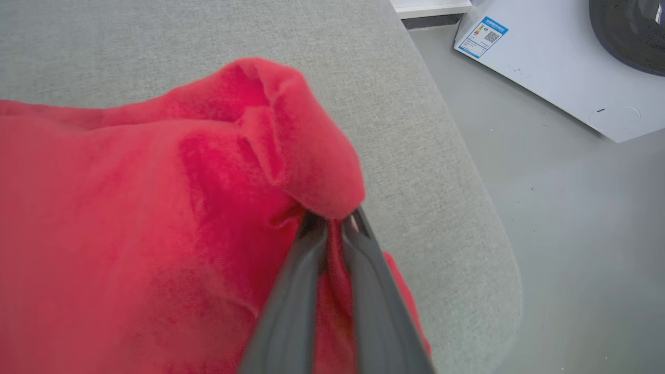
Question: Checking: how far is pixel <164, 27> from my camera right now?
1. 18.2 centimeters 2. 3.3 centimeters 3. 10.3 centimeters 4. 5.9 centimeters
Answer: 1

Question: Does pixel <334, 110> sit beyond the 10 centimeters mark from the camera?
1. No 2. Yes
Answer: 2

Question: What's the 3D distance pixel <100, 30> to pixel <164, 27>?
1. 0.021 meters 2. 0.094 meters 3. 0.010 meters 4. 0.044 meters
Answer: 4

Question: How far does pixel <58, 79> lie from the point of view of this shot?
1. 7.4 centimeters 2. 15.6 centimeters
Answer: 2

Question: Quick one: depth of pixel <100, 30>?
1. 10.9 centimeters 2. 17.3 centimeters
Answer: 2

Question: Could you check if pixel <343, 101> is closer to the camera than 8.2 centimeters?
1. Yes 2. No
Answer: 2

